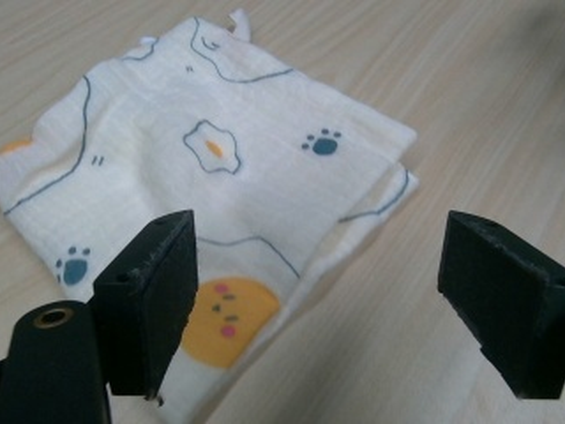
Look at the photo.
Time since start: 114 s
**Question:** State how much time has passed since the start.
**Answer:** 114 seconds

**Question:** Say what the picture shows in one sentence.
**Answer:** The picture shows a folded, patterned white cloth on a pale wood-look surface, with black gripper fingers in the foreground.

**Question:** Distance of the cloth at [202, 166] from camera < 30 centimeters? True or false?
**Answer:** True.

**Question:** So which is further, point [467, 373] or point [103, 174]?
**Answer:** Point [103, 174].

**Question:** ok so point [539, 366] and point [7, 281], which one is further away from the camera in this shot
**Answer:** Point [7, 281].

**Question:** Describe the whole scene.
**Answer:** A folded white cloth printed with blue paw prints, wavy lines and a yellow smiling face lies on a light wood-grain surface. Black gripper jaws reach in from the lower left and the right side of the view.

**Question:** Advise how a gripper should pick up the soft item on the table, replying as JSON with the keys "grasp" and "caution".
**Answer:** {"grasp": "Pinch a folded edge or corner between the jaws and lift slowly", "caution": "The fabric is soft and may unfold or sag when lifted"}

